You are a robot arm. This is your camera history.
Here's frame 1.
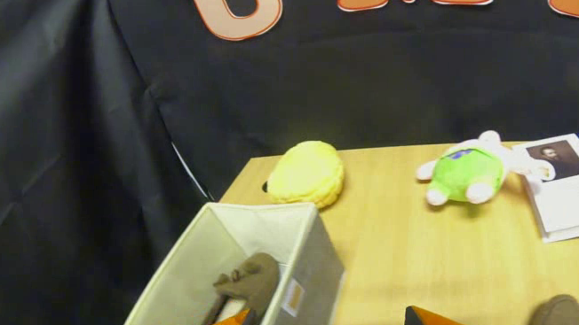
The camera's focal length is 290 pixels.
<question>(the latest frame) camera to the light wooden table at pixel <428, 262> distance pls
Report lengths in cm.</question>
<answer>Approximately 38.9 centimeters</answer>
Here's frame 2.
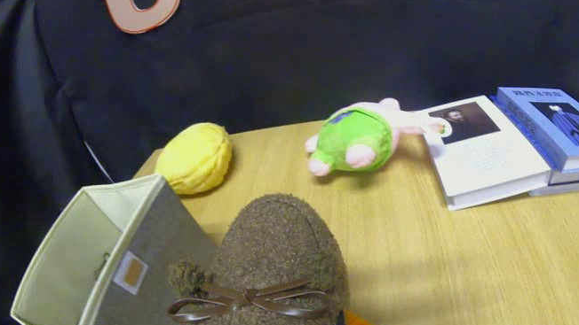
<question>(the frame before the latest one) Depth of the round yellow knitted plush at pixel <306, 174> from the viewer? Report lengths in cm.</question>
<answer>Approximately 54.4 centimeters</answer>
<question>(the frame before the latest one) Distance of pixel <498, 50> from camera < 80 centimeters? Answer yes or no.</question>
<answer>Yes</answer>
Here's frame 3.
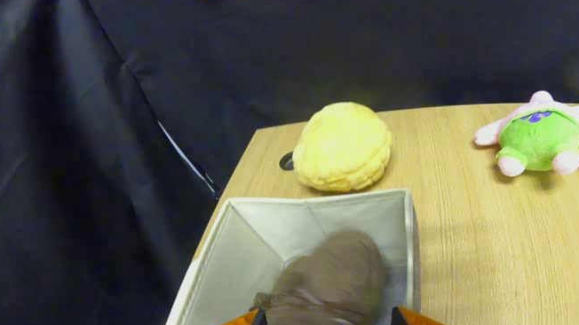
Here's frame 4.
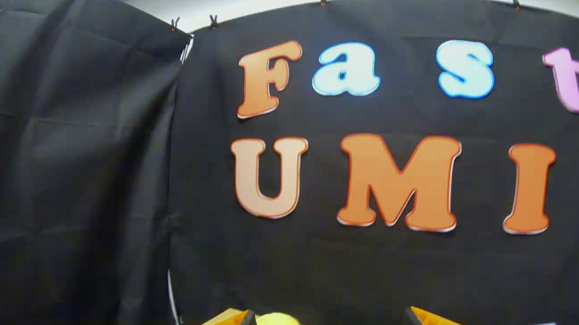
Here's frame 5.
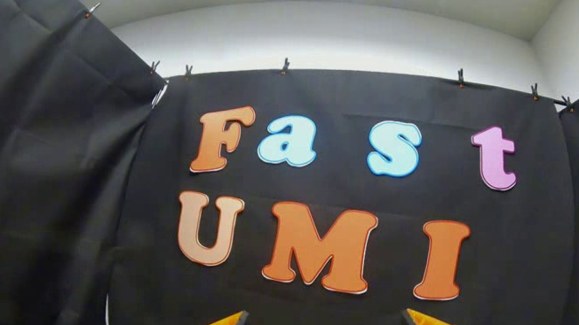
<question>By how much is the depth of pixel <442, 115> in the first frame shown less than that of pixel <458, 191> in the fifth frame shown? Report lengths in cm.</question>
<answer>22.7 centimeters</answer>
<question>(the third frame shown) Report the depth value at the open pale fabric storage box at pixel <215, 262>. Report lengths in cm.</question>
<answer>Approximately 26.3 centimeters</answer>
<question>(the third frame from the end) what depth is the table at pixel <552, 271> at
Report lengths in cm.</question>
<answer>Approximately 22.5 centimeters</answer>
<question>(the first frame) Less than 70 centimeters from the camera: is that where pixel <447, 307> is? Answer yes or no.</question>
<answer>Yes</answer>
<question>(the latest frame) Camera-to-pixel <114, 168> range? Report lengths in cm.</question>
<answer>Approximately 120.8 centimeters</answer>
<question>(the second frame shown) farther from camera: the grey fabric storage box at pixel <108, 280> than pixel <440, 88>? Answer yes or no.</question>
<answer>No</answer>
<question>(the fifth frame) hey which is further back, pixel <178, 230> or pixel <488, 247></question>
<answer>Pixel <178, 230></answer>
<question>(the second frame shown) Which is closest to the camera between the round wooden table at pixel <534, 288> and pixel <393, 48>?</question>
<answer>The round wooden table at pixel <534, 288></answer>
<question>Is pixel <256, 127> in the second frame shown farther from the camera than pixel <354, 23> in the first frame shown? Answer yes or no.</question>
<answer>Yes</answer>
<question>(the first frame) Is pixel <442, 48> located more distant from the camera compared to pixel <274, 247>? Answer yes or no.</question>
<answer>Yes</answer>
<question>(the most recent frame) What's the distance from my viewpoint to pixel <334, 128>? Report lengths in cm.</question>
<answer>Approximately 112.7 centimeters</answer>
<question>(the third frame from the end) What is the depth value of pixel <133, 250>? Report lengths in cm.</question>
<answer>Approximately 72.6 centimeters</answer>
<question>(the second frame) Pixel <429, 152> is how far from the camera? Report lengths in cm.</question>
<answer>Approximately 44.0 centimeters</answer>
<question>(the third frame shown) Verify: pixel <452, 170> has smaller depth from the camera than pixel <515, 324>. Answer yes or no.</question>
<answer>No</answer>
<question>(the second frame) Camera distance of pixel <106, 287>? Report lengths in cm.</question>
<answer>Approximately 19.4 centimeters</answer>
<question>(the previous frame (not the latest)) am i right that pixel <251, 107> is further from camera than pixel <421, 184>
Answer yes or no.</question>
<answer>Yes</answer>
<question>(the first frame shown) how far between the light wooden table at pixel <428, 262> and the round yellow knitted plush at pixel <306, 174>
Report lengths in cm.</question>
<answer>Approximately 28.3 centimeters</answer>
